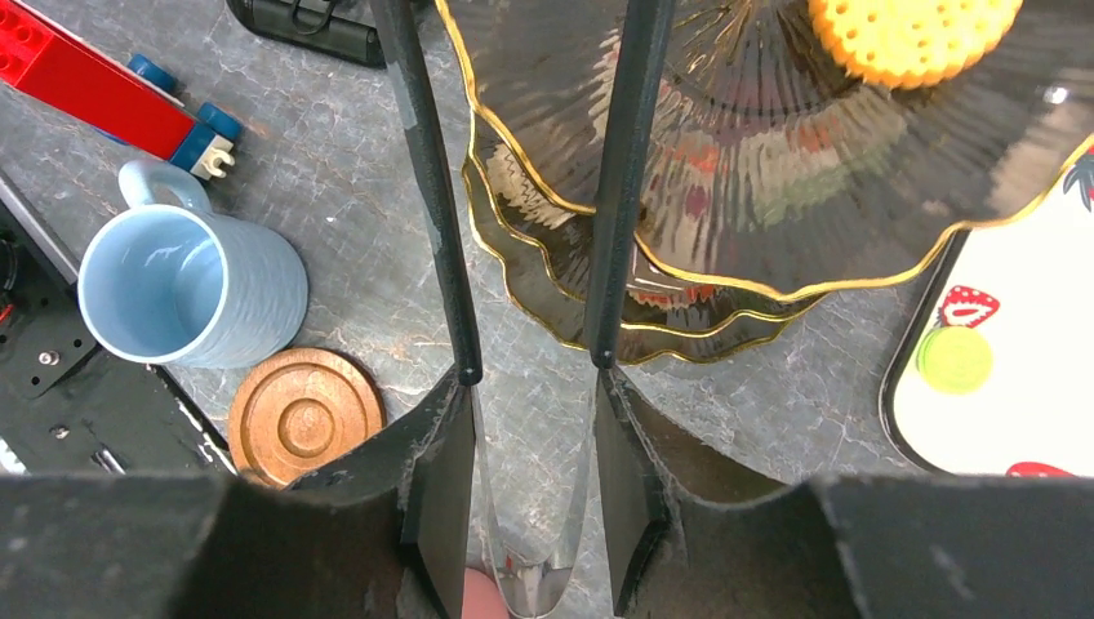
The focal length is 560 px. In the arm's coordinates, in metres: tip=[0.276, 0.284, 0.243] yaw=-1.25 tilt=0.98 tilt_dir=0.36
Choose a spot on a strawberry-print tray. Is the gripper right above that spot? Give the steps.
Strawberry-print tray: pixel (1012, 428)
Spot straight below the gripper: (560, 367)
Gap right in the picture ≈ 0.292 m
Gap up in the picture ≈ -0.039 m
Picture right, in the arm's axes = (cos(yaw), sin(yaw)) = (cos(-1.25), sin(-1.25)) = (0.315, -0.949)
Picture up, in the arm's axes = (-sin(yaw), cos(yaw)) = (0.949, 0.315)
Move = gap right × picture right + gap up × picture up = 0.292 × (0.315, -0.949) + (-0.039) × (0.949, 0.315) = (0.055, -0.289) m
Goal = tip + move = (0.276, 0.284) + (0.055, -0.289) = (0.331, -0.005) m
Distance to move = √(0.055² + (-0.289)²) = 0.294 m
Lined up (within 0.02 m)? 0.294 ≥ 0.02, so no
